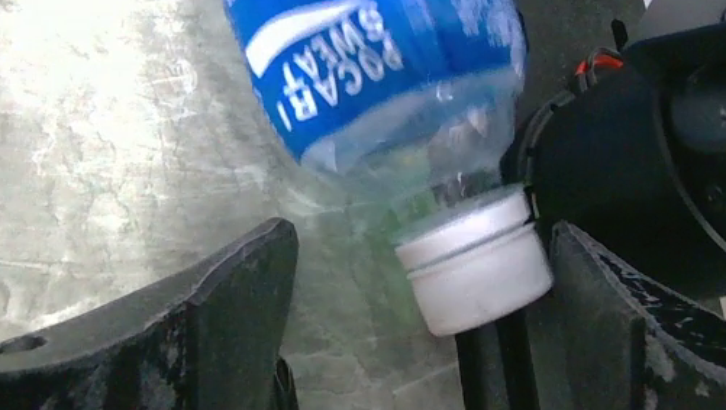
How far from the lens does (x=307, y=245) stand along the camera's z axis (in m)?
0.161

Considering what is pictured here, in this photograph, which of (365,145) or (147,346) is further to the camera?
(365,145)

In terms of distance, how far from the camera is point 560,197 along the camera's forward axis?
0.147m

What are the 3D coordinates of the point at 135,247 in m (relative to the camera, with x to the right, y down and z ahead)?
(-0.051, 0.009, 0.151)

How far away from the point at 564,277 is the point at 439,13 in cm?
5.9

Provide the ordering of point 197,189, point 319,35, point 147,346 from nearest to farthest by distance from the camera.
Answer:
point 147,346
point 319,35
point 197,189

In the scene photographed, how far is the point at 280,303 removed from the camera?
139 millimetres

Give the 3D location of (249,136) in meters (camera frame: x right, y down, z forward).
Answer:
(-0.028, -0.018, 0.164)

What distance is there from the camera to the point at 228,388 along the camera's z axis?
0.109 meters

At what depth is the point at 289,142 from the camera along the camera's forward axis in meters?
0.142

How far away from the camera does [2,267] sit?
0.469 feet

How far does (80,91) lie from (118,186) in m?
0.025

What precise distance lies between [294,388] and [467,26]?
0.092 metres

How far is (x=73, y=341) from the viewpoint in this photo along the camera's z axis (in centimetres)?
8.4

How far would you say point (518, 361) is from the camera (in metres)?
0.165

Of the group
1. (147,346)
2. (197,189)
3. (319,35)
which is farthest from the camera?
(197,189)

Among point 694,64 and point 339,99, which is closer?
point 694,64

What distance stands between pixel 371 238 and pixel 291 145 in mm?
38

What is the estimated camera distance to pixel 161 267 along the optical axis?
5.95 inches

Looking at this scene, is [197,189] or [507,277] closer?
[507,277]

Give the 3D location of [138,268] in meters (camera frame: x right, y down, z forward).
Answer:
(-0.050, 0.014, 0.150)

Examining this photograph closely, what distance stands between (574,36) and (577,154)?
6.8 cm

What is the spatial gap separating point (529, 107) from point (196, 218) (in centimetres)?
9.7
